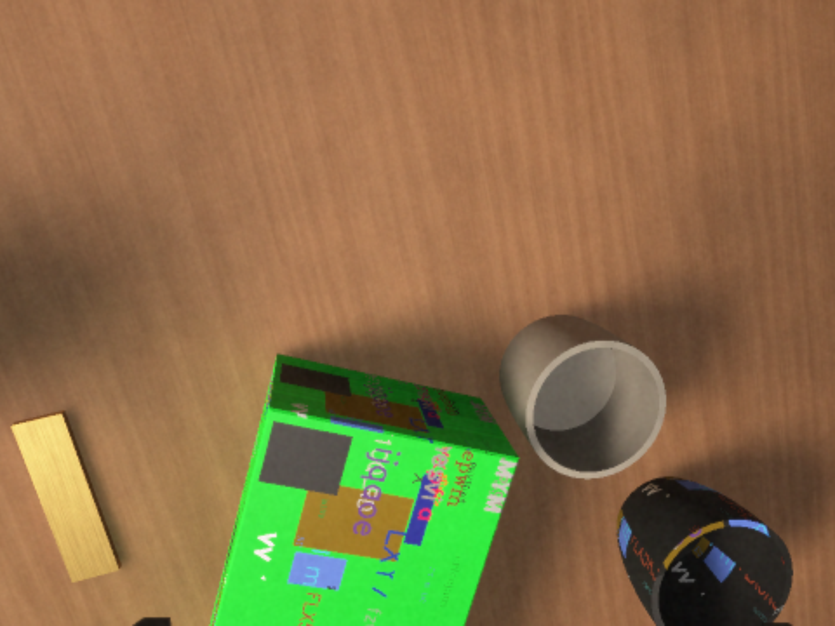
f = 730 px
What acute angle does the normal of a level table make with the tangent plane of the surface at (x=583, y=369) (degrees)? 90
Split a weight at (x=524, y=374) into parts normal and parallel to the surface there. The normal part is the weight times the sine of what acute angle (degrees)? 1
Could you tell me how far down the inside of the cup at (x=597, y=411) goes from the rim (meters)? 0.04
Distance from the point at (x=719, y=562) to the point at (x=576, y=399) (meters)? 0.10
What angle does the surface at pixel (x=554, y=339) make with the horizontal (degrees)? 89
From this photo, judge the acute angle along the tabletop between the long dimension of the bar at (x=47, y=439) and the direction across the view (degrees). 78
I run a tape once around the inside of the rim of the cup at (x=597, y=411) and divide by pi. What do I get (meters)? 0.05
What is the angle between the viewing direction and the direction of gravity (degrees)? 16
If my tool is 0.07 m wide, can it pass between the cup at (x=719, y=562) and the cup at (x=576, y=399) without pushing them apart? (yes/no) no
